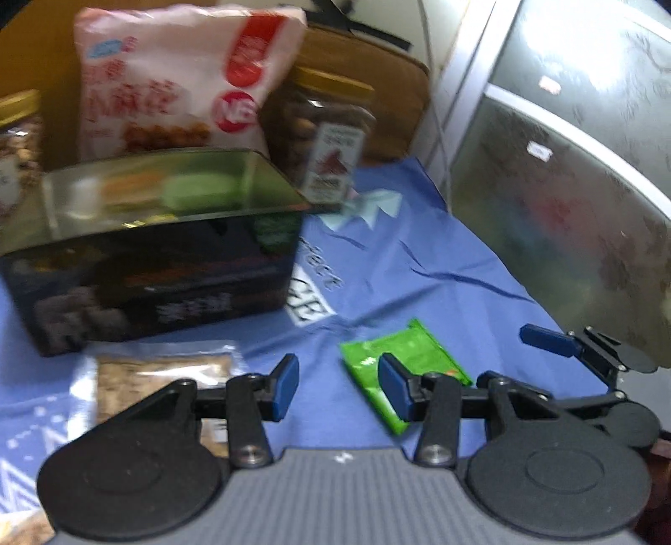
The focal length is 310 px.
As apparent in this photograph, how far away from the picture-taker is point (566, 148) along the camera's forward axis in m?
0.35

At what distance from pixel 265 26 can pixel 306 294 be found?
0.892ft

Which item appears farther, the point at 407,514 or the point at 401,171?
the point at 401,171

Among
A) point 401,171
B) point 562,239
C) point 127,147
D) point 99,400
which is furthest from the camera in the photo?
point 401,171

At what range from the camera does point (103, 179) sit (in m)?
0.19

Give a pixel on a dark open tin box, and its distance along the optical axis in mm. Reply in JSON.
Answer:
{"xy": [151, 268], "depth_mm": 150}

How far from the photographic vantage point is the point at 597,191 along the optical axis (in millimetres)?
333

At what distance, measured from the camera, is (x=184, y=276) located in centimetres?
16.7

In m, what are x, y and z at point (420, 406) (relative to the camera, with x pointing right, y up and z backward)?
(0.026, -0.040, -0.098)

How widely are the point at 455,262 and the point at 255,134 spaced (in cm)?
27.0

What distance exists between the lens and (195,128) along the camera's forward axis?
23.1 centimetres

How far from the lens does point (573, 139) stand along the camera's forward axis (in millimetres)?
337

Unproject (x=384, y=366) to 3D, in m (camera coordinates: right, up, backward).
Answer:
(0.018, -0.034, -0.134)

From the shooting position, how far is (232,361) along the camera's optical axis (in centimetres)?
17.3

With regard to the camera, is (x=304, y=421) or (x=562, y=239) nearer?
(x=304, y=421)

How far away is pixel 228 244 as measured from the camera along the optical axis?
17.1 centimetres

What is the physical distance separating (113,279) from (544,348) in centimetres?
31.4

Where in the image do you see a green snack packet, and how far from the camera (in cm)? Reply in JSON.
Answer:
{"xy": [415, 351], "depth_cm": 22.1}

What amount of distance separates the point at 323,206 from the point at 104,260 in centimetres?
27.3
